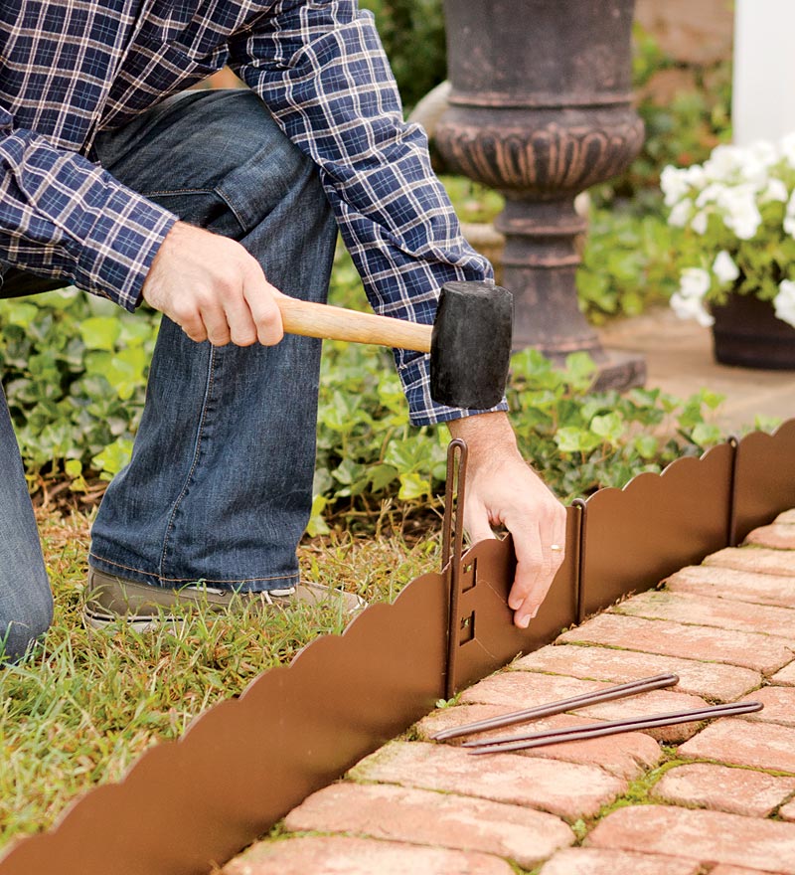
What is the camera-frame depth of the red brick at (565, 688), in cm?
223.5
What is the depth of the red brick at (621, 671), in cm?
229.8
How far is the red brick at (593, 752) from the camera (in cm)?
214.4
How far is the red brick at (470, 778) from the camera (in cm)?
209.5
